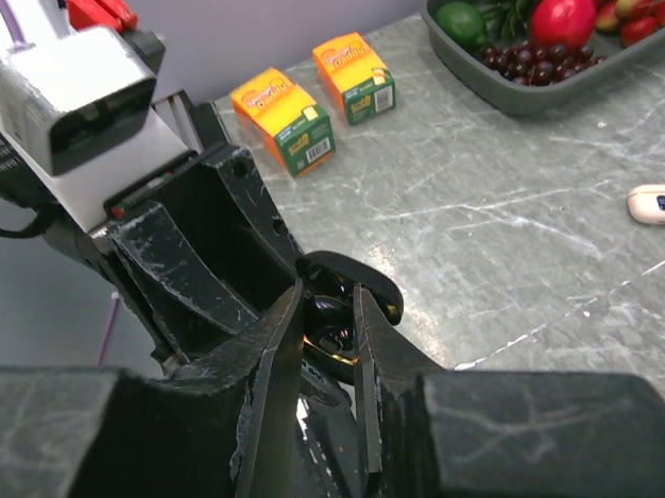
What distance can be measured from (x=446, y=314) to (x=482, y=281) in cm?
5.5

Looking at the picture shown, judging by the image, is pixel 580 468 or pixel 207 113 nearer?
pixel 580 468

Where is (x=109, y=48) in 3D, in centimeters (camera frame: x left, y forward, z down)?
(7.5, 14.1, -6.8)

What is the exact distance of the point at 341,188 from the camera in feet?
1.74

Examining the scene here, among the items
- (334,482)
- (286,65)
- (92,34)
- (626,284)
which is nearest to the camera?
(92,34)

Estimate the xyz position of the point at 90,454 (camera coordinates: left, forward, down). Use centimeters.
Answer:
(1.9, 3.4, 1.6)

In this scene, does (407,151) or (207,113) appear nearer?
(407,151)

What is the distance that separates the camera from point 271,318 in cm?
11.2

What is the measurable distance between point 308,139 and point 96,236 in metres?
0.37

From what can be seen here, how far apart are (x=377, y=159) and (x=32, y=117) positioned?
44.4 centimetres

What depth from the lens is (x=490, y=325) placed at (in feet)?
1.39

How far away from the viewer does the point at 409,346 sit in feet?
0.30

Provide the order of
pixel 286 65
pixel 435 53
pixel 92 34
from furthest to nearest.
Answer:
pixel 286 65, pixel 435 53, pixel 92 34

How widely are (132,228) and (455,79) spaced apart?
54.7 centimetres

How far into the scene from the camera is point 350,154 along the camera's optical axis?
55.1 centimetres

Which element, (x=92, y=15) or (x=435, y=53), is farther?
(x=435, y=53)

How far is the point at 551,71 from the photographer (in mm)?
504

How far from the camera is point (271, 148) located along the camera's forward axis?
0.54 m

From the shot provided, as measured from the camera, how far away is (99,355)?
0.47 metres

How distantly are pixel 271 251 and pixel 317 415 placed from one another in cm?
27.3

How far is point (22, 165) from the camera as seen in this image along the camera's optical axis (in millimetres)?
198

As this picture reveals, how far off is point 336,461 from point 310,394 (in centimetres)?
24.0

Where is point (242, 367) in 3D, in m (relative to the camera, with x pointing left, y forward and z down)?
(0.017, 0.080, 0.023)
